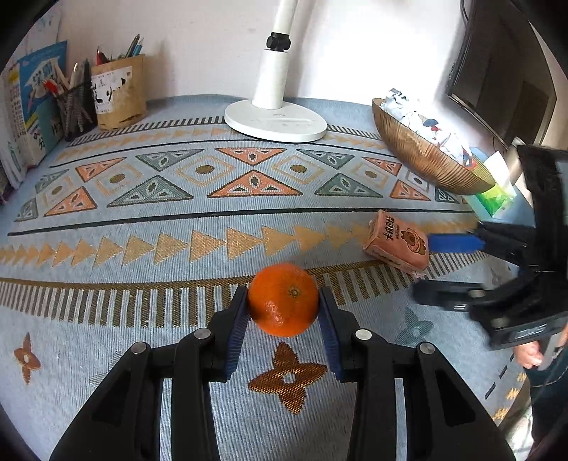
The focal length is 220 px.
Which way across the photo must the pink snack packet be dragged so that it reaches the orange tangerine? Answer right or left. Left
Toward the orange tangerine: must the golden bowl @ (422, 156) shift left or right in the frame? Left
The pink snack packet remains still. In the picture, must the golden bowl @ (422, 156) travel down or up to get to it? Down
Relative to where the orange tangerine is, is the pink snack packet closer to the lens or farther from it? Farther
